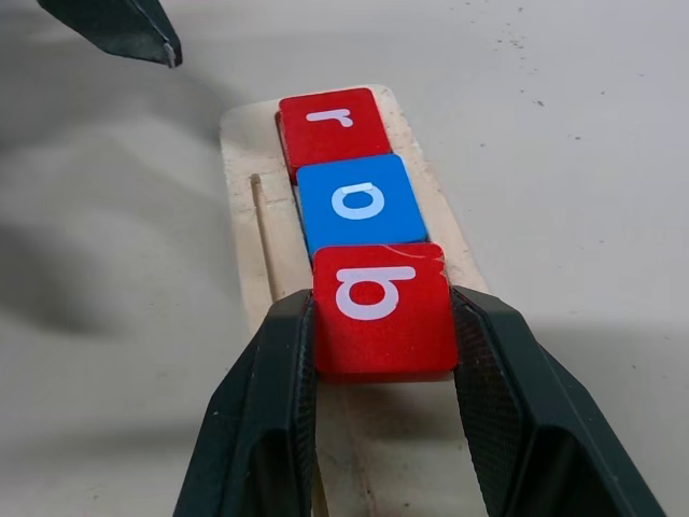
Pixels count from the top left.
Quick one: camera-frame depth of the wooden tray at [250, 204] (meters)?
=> 0.116 m, roughly.
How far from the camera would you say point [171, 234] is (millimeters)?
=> About 124 mm from the camera.
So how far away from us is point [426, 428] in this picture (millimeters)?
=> Its depth is about 88 mm.
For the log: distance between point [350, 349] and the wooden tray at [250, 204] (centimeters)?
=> 5.1 cm or so.
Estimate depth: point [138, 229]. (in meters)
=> Approximately 0.124 m.
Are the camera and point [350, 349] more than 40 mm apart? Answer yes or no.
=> yes
